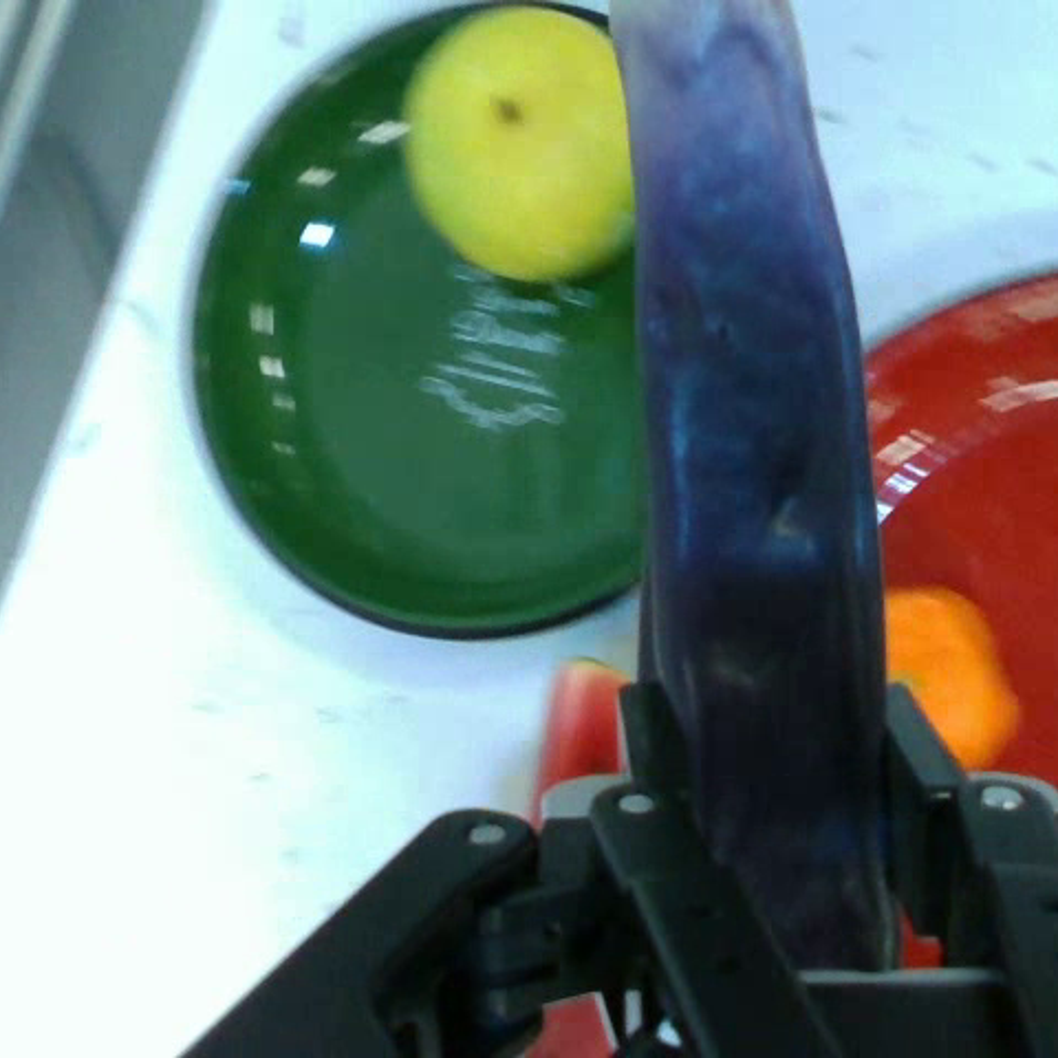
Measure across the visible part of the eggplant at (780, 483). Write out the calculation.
True span ≈ 2.6 cm
Endpoints: (652, 489), (870, 479)
Span in the image = √((870 - 652)² + (489 - 479)²) = 218 px
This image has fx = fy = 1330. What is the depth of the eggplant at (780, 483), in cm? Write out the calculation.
Distance = focal length × true span / span in the image = 1330 × 2.6 / 218 = 15.9 cm
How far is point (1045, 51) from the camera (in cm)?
44.5
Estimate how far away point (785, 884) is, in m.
0.162
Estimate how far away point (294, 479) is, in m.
0.501
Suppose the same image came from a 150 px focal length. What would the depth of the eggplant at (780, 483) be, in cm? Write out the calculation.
Distance = focal length × true span / span in the image = 150 × 2.6 / 218 = 1.8 cm
